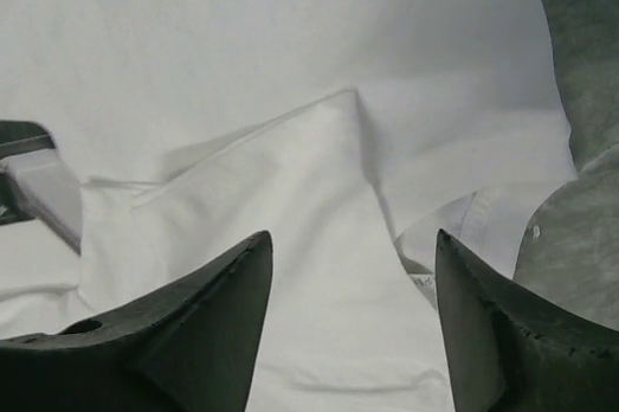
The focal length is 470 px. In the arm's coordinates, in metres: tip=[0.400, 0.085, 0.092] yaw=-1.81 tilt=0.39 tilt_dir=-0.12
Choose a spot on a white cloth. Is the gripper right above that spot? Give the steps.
White cloth: at (154, 31)
Going straight down, the gripper lands at: (366, 148)
Offset right in the picture ≈ -0.088 m
Offset up in the picture ≈ 0.054 m
Picture right, in the arm's axes = (cos(yaw), sin(yaw)) = (cos(-1.81), sin(-1.81)) = (-0.237, -0.972)
Picture up, in the arm's axes = (-sin(yaw), cos(yaw)) = (0.972, -0.237)
Move = offset right × picture right + offset up × picture up = -0.088 × (-0.237, -0.972) + 0.054 × (0.972, -0.237) = (0.073, 0.073) m
Target = tip + move = (0.400, 0.085) + (0.073, 0.073) = (0.473, 0.158) m
Length of the move = √(0.073² + 0.073²) = 0.103 m
Lined up (within 0.02 m)? 0.103 ≥ 0.02, so no
